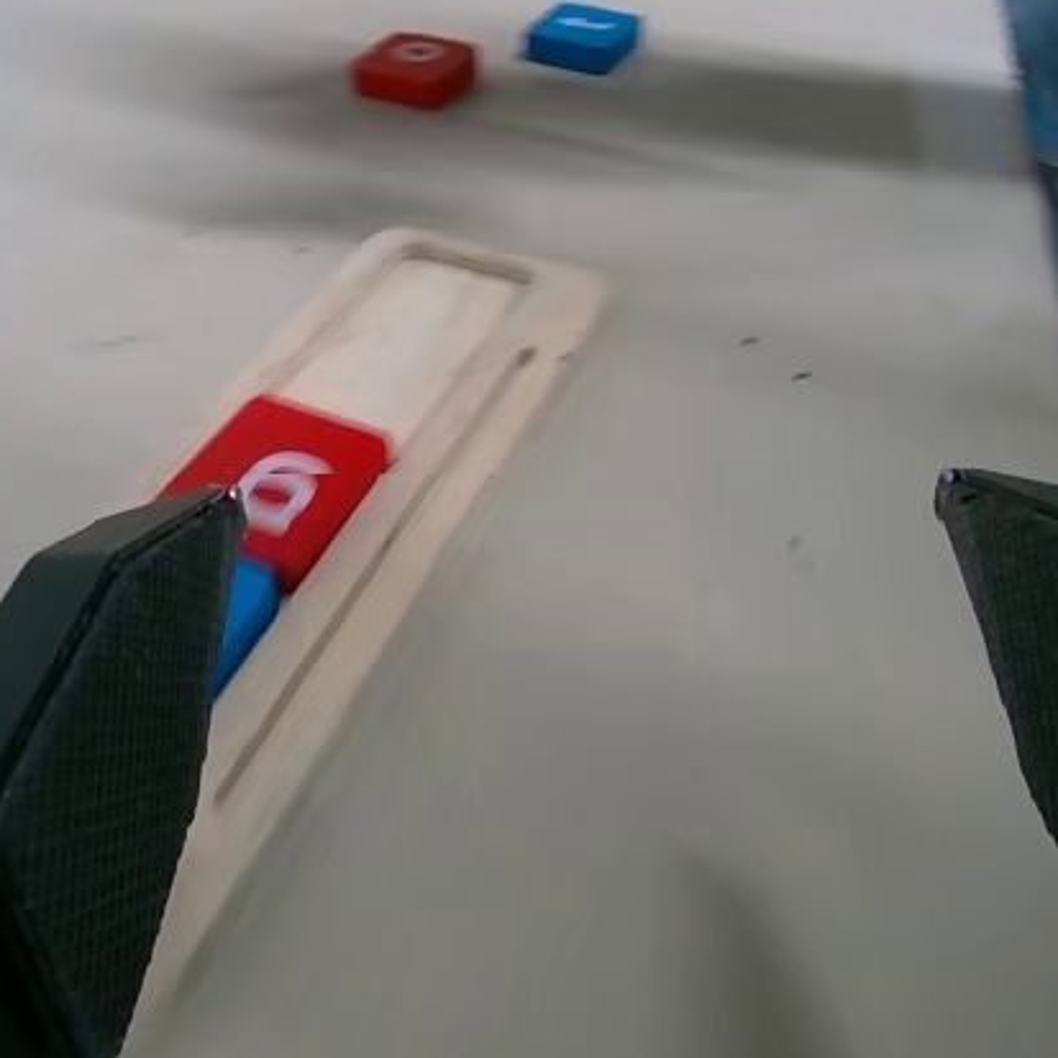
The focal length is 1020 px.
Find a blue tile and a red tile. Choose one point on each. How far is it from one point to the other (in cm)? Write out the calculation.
Blue tile: pixel (582, 34), depth ≈ 31.9 cm
Red tile: pixel (416, 65), depth ≈ 30.5 cm
Offset across the image ≈ 5.3 cm
Depth offset = 31.9 - 30.5 = 1.4 cm
Total distance = √(offset across the image² + depth offset²) = √(5.3² + 1.4²) = 5.5 cm
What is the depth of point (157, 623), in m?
0.080
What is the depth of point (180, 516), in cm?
9.1
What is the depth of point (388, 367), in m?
0.214
